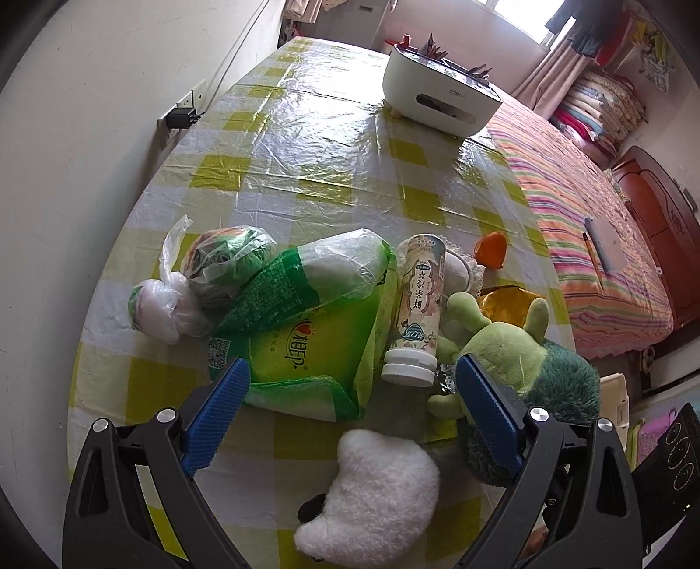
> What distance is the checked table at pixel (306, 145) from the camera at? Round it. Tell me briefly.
Somewhere near 12 inches.
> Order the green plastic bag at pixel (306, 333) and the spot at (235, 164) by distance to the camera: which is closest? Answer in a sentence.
The green plastic bag at pixel (306, 333) is closest.
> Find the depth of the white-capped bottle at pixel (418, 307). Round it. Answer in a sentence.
That's 6 inches.
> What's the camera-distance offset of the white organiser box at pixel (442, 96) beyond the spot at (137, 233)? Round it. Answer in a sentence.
The white organiser box at pixel (442, 96) sits 6 inches further back.
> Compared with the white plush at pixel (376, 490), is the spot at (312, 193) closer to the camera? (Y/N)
N
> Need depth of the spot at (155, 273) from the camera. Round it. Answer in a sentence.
I'd say 7 inches.
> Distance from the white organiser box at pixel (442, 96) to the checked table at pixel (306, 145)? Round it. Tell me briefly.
Roughly 9 inches in a straight line.
